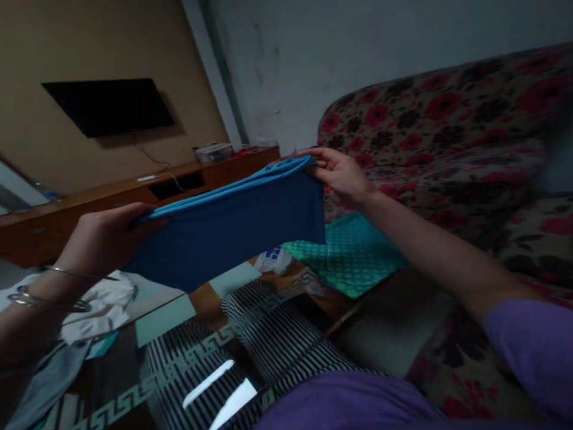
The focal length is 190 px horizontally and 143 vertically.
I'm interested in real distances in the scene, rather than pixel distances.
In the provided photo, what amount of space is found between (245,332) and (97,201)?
1512 millimetres

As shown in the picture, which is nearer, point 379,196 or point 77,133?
point 379,196

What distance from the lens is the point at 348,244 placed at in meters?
0.534

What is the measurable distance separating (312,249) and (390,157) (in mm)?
1090

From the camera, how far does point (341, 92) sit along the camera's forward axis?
1595mm

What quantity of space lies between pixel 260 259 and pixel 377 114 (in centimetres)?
128.9

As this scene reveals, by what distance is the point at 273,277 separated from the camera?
793 mm

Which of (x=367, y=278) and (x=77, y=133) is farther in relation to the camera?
(x=77, y=133)

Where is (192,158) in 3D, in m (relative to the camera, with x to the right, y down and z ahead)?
(-0.999, -0.787, 1.896)

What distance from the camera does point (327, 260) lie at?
1.588 ft

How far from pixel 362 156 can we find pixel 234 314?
4.581 ft

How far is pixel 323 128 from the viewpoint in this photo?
1.491 metres

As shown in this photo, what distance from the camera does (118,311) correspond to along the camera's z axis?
38.0 cm

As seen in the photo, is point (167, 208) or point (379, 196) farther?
point (379, 196)

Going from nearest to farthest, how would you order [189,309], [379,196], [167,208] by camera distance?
[167,208]
[379,196]
[189,309]

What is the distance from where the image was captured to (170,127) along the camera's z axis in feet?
5.685

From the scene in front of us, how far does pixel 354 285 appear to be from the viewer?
407 millimetres

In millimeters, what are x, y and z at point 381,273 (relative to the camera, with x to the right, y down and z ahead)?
(203, 171, 424)

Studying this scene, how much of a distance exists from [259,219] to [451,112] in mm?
1255

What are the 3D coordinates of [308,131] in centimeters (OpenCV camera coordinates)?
(20.4, -106.7, 189.8)

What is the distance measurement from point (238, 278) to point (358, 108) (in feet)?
4.853

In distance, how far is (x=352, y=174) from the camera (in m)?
0.269

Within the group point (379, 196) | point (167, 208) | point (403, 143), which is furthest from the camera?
point (403, 143)
